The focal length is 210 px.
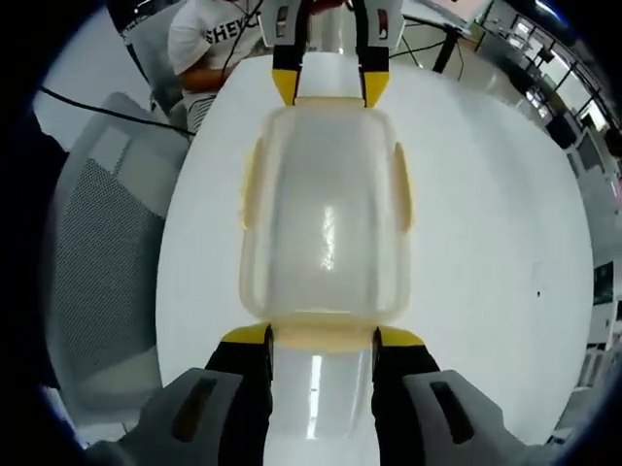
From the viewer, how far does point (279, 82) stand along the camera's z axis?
0.431 ft

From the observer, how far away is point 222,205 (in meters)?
0.225

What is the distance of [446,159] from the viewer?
24.1 cm

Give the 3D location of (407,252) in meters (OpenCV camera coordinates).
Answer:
(0.095, 0.018, 0.207)

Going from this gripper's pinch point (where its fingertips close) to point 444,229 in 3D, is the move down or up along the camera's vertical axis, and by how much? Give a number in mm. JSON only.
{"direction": "up", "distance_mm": 64}

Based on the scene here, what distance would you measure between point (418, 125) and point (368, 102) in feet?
0.533

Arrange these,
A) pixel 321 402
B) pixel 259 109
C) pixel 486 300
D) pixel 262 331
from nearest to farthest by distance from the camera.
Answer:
pixel 262 331, pixel 321 402, pixel 486 300, pixel 259 109

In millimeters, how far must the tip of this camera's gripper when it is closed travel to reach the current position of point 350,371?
101

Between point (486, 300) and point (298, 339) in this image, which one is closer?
point (298, 339)

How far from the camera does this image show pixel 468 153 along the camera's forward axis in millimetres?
246

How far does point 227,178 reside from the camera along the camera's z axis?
234 millimetres

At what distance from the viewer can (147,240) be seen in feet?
0.705

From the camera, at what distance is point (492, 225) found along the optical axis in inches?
8.53

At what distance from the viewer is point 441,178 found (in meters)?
0.233

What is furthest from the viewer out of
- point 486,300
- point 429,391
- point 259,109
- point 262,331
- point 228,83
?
point 228,83

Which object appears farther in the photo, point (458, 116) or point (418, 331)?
point (458, 116)

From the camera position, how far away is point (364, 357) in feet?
0.598

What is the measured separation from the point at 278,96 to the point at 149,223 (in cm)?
27.7

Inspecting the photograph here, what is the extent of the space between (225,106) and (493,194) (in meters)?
0.456

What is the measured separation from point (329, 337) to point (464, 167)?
294mm

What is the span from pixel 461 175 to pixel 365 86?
0.647ft

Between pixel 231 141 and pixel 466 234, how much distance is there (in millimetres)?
339

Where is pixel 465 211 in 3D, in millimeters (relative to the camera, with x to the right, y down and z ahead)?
(192, -33, 222)

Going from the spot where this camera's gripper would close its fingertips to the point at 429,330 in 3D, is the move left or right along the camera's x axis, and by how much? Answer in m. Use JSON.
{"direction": "right", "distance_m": 0.110}

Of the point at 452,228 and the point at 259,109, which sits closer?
the point at 452,228

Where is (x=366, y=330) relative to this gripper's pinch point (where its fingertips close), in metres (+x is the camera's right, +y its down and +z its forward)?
(0.017, 0.000, -0.018)

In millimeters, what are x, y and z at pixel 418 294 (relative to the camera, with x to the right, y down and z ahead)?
(107, 63, 198)
